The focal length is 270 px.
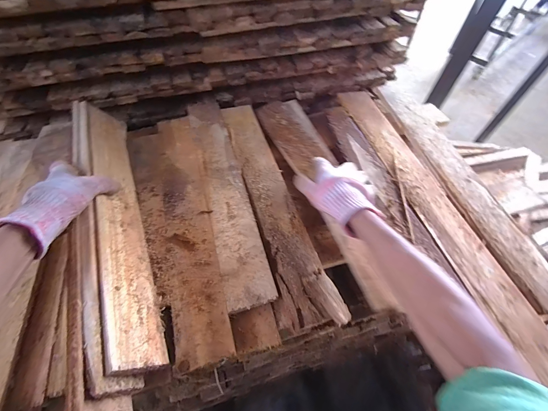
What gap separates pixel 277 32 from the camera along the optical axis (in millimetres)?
602

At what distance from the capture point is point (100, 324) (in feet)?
0.945

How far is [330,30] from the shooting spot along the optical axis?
2.005 ft

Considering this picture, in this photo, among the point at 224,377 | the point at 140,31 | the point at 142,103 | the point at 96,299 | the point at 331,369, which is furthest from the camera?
the point at 331,369

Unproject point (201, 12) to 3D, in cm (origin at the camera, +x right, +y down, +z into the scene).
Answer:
(-13.9, -36.9, 52.2)

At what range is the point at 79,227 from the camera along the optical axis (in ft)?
1.182

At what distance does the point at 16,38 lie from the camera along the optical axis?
461mm

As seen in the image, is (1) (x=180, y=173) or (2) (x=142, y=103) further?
(2) (x=142, y=103)

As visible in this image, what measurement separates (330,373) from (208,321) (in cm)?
118.8

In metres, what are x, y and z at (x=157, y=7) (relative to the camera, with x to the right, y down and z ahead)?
(-0.220, -0.374, 0.517)

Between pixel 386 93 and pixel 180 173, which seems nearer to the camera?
pixel 180 173

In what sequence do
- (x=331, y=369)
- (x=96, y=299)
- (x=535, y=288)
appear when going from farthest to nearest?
(x=331, y=369), (x=535, y=288), (x=96, y=299)

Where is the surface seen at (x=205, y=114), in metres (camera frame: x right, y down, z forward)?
(-0.156, -0.208, 0.620)

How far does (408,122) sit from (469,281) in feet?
1.246

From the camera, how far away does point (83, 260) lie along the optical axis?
1.083 feet

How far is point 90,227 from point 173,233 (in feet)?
0.365

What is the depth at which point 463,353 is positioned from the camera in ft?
0.832

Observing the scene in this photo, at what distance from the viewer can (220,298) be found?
1.211 ft

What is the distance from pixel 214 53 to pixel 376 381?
1.384 metres

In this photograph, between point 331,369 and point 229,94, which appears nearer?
point 229,94

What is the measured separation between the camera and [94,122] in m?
0.508

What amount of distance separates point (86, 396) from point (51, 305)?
17.8 cm

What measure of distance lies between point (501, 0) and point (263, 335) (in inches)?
44.61
